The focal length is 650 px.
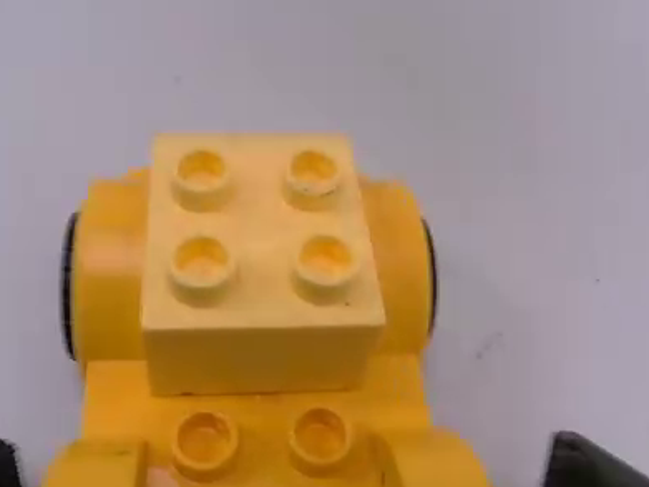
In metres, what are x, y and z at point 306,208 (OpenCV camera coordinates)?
(-0.003, -0.005, 0.095)

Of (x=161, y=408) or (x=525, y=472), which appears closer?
(x=161, y=408)

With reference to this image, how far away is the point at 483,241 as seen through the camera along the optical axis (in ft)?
0.49

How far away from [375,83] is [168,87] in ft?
0.19

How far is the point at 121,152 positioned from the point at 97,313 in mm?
68

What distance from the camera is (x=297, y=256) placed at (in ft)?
0.28

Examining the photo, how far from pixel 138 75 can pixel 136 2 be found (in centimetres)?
3.6

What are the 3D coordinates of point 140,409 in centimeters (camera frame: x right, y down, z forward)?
(-2.7, 2.4, 9.3)

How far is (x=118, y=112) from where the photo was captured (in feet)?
0.53

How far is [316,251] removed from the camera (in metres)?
0.09

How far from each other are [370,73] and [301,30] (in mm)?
27

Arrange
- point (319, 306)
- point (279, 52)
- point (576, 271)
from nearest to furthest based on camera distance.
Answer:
point (319, 306), point (576, 271), point (279, 52)

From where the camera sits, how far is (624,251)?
0.15 metres

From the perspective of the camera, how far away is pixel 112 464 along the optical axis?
8.1 centimetres

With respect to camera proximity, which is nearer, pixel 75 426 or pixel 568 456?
pixel 568 456

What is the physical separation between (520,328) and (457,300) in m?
0.01

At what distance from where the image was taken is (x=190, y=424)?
0.09 metres

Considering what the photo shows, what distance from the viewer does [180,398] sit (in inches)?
3.73

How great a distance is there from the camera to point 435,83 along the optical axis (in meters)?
0.18

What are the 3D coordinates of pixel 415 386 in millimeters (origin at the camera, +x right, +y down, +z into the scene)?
(14, 22, 101)

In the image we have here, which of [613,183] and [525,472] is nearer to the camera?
[525,472]

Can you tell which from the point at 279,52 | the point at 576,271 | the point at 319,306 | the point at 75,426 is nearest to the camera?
the point at 319,306

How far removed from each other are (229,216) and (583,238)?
9.5 centimetres
